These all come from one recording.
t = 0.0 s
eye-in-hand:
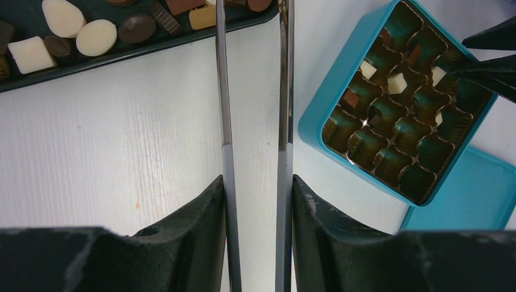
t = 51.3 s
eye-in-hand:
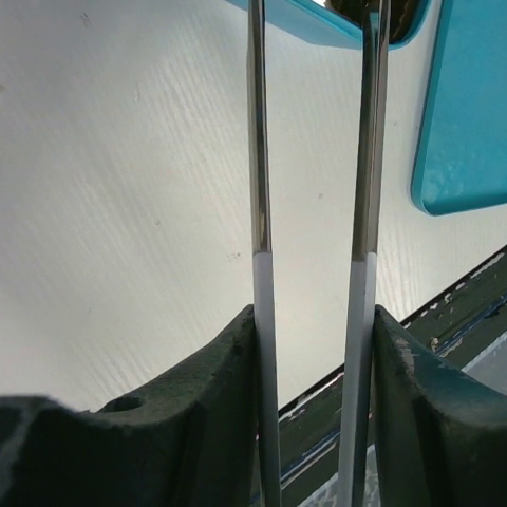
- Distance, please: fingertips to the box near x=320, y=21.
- The separation between the fingertips and the box near x=320, y=21 measures 120 mm.
